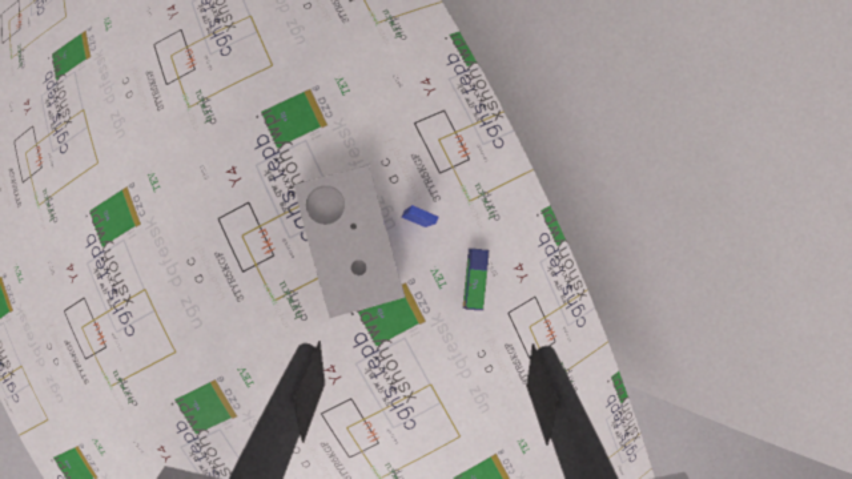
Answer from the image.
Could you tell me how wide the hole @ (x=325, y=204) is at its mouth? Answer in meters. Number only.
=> 0.035
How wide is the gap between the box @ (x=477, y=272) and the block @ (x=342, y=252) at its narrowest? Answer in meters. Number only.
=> 0.067
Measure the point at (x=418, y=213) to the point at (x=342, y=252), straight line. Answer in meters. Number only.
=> 0.075
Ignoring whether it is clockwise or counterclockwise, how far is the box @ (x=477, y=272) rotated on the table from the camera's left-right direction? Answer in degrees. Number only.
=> 84
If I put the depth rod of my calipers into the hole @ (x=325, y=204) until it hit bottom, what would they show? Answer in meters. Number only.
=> 0.012
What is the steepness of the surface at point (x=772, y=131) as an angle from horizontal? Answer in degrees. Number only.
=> 90
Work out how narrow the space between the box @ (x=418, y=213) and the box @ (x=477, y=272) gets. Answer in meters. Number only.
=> 0.049
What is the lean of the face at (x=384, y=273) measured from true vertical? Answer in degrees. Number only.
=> 90
